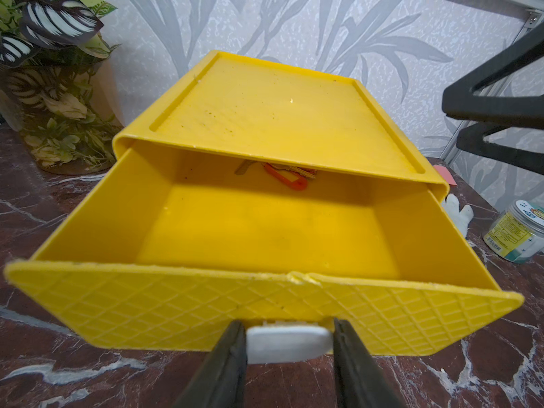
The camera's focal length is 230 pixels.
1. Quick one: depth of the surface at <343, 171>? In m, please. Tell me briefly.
Relative to the camera, the surface at <343, 171> sits at a depth of 0.126 m.
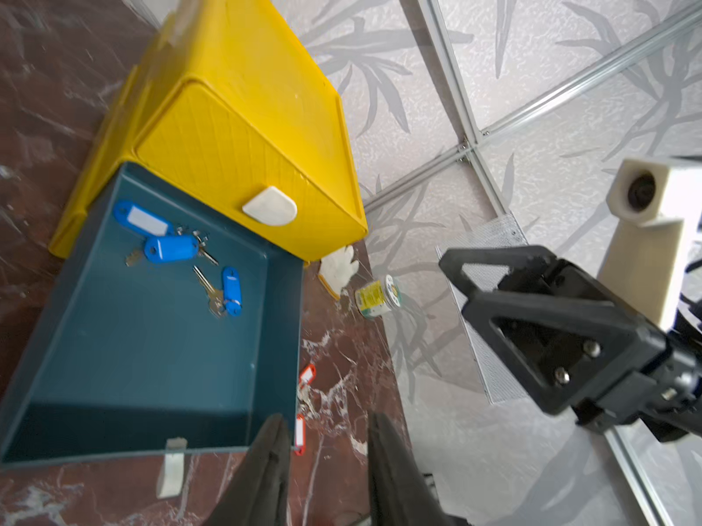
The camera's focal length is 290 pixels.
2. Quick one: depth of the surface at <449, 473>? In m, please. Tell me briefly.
Relative to the camera, the surface at <449, 473> sits at a depth of 0.705 m.
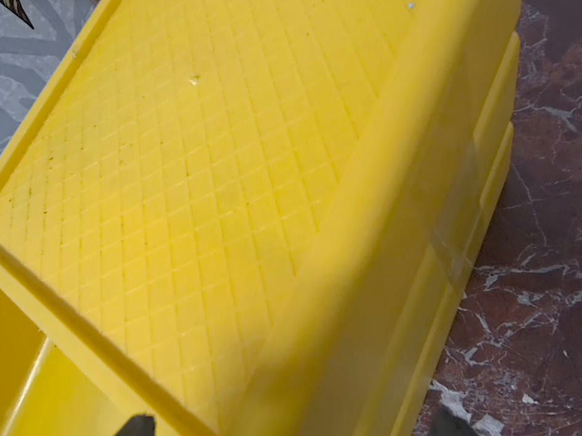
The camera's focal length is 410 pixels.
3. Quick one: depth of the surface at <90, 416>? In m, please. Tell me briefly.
Relative to the camera, the surface at <90, 416> sits at a depth of 0.219 m.
